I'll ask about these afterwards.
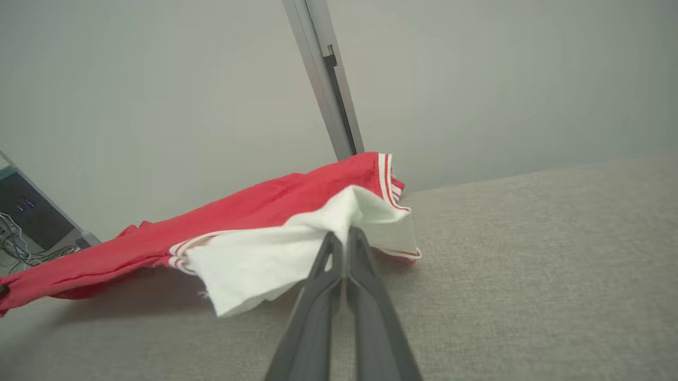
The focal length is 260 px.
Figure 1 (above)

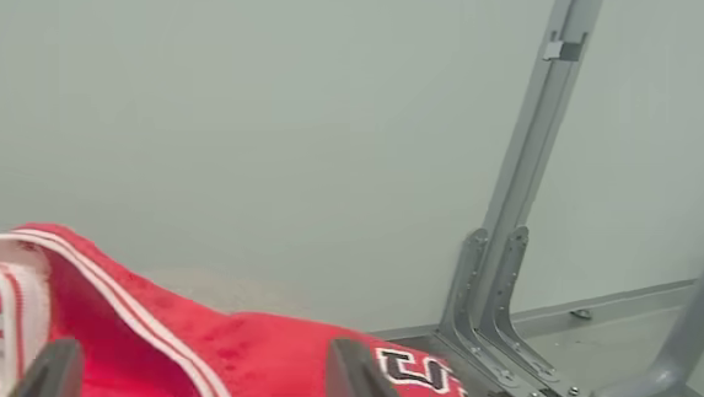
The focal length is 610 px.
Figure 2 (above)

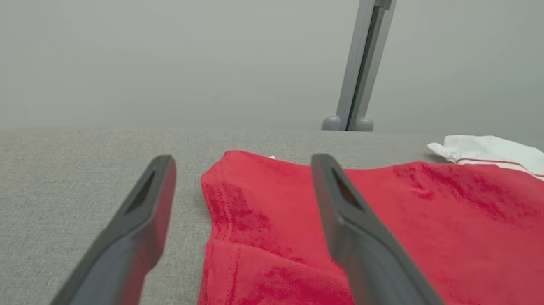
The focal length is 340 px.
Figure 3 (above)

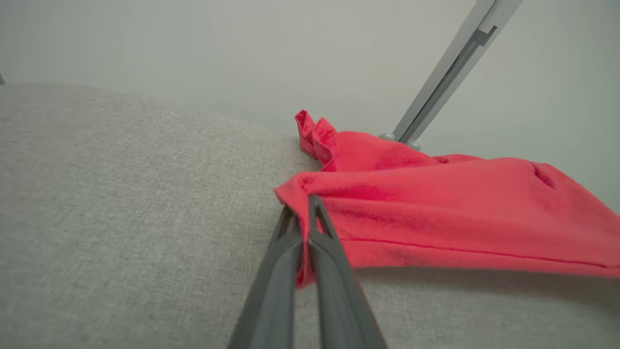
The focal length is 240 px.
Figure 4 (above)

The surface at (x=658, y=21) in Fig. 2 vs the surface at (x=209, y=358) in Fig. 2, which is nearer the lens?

the surface at (x=209, y=358) in Fig. 2

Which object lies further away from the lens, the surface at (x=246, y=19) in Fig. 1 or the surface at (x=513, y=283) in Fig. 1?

the surface at (x=246, y=19) in Fig. 1

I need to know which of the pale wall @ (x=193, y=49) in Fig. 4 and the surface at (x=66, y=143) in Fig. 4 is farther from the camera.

the pale wall @ (x=193, y=49) in Fig. 4

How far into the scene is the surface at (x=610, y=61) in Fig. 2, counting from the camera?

98.3 cm

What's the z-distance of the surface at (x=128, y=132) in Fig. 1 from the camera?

64.2 cm

